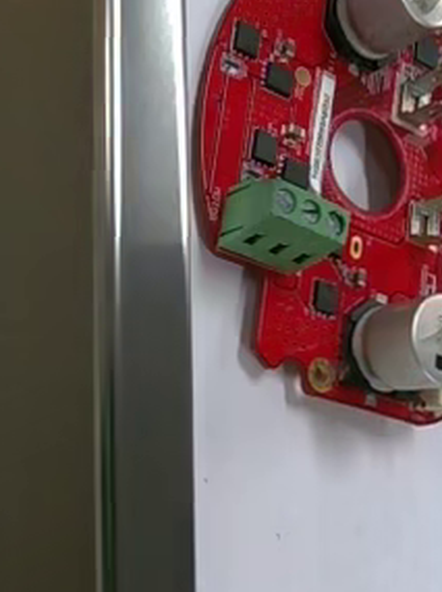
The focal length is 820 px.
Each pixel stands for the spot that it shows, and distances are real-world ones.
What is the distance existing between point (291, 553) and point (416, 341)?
0.048 meters

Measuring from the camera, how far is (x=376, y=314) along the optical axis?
6.75 inches

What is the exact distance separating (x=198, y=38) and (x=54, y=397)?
0.077 meters

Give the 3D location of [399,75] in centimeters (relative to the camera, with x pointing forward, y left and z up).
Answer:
(18.9, -3.9, 4.8)

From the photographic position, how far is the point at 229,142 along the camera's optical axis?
0.158m

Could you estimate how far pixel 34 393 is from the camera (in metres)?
0.125

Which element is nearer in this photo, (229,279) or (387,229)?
(229,279)

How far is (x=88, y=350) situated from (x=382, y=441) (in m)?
0.080

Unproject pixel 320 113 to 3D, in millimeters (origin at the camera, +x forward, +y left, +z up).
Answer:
(173, -20, 37)

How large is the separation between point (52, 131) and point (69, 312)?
0.095 feet

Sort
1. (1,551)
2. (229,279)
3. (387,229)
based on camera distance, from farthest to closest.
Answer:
(387,229) → (229,279) → (1,551)

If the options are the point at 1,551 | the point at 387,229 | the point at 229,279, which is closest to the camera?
the point at 1,551

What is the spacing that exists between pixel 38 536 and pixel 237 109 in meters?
0.088

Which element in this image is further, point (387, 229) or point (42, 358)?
point (387, 229)

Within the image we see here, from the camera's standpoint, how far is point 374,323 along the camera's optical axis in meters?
0.170

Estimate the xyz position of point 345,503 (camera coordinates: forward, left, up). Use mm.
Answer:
(173, -26, -44)

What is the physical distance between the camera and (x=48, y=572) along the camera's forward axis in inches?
4.84

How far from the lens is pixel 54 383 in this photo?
0.127m

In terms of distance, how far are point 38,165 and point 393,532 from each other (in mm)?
113

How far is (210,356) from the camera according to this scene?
0.502ft

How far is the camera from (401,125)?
188mm

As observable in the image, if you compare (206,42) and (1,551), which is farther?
(206,42)

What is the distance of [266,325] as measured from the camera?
159mm
